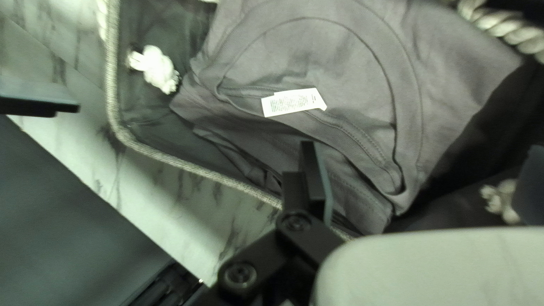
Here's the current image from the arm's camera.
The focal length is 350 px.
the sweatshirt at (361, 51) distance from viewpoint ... 271 mm
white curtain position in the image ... no white curtain in this image
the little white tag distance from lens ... 285 mm
